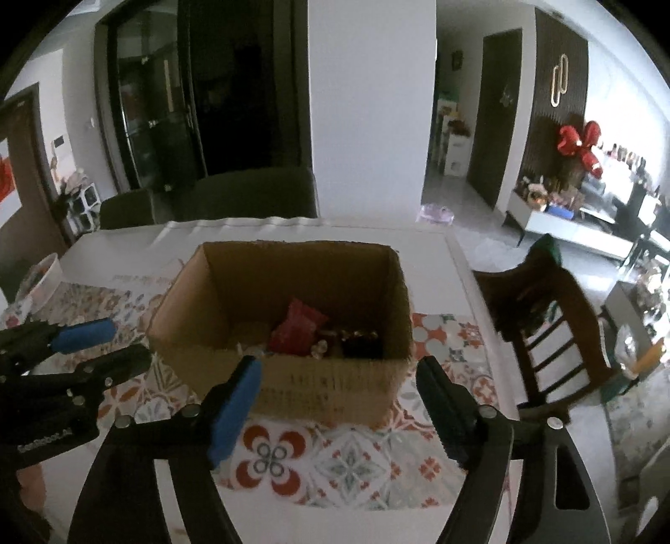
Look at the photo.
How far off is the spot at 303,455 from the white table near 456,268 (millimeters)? ~430 mm
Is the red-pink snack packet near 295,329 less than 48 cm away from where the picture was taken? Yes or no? Yes
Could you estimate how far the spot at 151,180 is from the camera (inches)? Looks like 56.4 in.
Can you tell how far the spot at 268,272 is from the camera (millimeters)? 305 mm or so.
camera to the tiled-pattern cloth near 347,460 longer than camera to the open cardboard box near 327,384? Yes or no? Yes
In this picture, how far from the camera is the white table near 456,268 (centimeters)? Approximately 48.4 cm.
